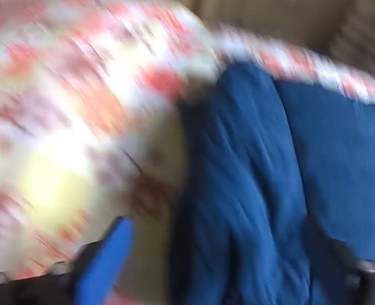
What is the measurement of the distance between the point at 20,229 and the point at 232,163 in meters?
0.161

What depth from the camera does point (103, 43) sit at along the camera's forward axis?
0.290m

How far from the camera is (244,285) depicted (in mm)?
111

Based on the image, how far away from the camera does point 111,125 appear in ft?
0.772

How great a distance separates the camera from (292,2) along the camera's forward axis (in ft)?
3.276

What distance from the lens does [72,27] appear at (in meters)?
0.294

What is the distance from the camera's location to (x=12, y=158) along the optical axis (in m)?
0.162

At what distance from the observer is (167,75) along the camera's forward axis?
326 mm

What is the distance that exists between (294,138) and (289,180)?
0.052 metres

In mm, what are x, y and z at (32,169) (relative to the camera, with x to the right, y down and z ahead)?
(-124, 13, 165)

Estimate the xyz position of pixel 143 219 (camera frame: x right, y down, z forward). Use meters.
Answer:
(-0.034, 0.051, 0.180)

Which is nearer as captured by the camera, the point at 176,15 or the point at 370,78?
the point at 176,15

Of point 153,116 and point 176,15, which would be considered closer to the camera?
point 153,116

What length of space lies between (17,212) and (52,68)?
0.524 ft

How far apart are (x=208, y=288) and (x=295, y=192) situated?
8.9cm

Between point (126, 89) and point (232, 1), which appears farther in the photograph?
point (232, 1)

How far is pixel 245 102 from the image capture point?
201mm
